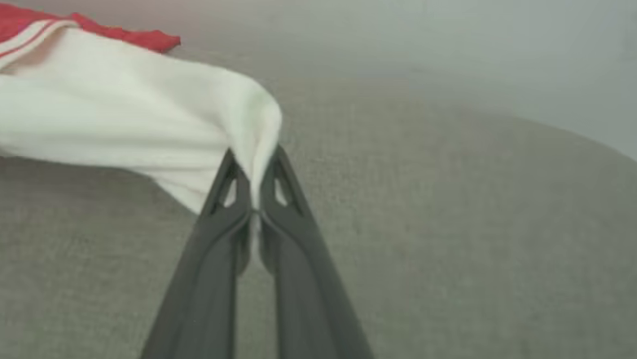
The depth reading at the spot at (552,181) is 28.3 centimeters.
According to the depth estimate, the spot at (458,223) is 23.7 centimeters from the camera.
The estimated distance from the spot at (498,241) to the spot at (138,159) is 19.7 centimeters.
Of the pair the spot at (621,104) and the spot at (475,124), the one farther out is the spot at (621,104).
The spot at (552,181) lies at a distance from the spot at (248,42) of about 30.9 centimeters.
